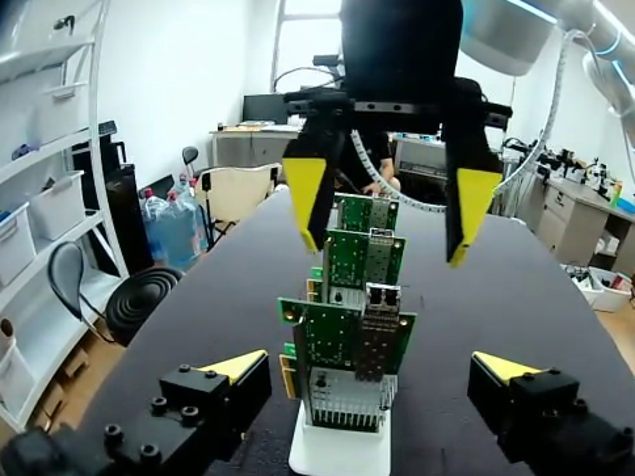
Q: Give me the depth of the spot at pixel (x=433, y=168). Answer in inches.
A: It's roughly 104.0 inches from the lens.
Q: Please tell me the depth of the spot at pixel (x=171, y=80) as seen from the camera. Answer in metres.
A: It's 1.899 metres away.
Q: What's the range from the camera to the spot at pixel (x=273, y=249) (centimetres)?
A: 45.9 centimetres or so.
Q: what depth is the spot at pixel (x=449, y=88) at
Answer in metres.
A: 0.131 metres.
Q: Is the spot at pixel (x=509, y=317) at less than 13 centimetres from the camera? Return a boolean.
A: false
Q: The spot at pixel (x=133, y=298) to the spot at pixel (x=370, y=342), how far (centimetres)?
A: Approximately 81.9 centimetres.
